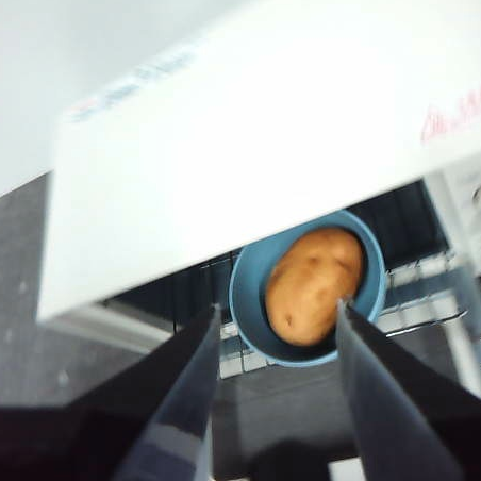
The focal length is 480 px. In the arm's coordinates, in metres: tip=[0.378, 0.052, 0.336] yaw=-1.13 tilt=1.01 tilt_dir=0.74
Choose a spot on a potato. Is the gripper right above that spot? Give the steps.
Potato: pixel (315, 285)
Where the gripper would land: (386, 402)
Error right in the image ≈ -0.054 m
Error up in the image ≈ 0.093 m
Image right, in the arm's axes = (cos(yaw), sin(yaw)) = (cos(-1.13), sin(-1.13)) = (0.427, -0.904)
Image up, in the arm's axes = (-sin(yaw), cos(yaw)) = (0.904, 0.427)
Move = error right × image right + error up × image up = -0.054 × (0.427, -0.904) + 0.093 × (0.904, 0.427) = (0.061, 0.089) m
New position = tip + move = (0.378, 0.052) + (0.061, 0.089) = (0.439, 0.141) m
Length of the move = √(0.061² + 0.089²) = 0.108 m
Lined up (within 0.02 m)? 0.108 ≥ 0.02, so no
